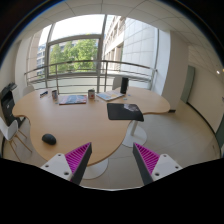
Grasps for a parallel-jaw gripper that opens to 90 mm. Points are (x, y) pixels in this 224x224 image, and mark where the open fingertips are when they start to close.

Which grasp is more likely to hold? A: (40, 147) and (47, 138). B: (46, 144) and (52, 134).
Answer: B

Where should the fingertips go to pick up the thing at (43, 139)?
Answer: [[47, 145], [54, 135]]

